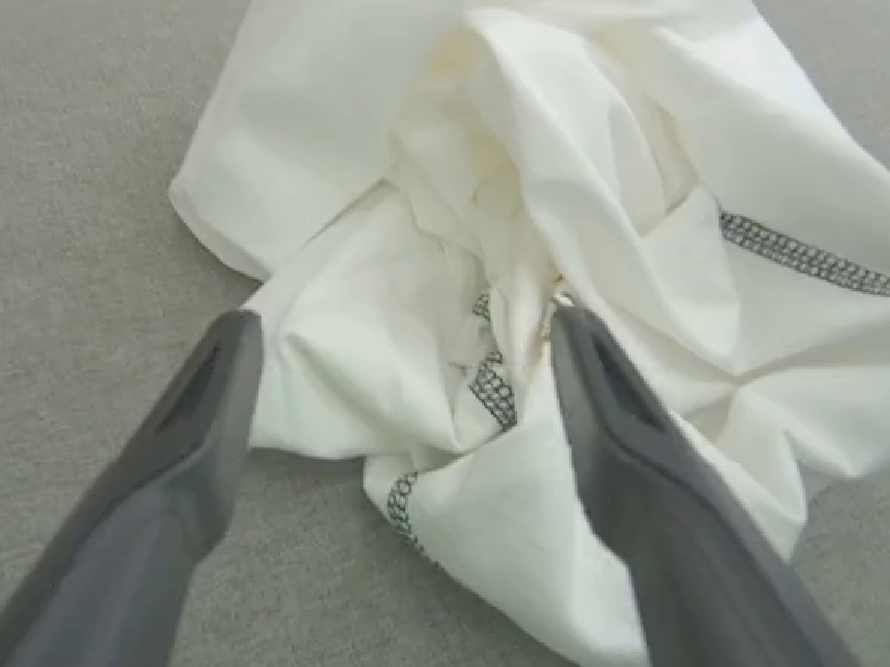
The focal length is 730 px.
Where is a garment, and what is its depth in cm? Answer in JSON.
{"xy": [561, 203], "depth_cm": 15.8}
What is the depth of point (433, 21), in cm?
16.1
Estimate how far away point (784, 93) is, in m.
0.172
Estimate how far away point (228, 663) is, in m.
0.154
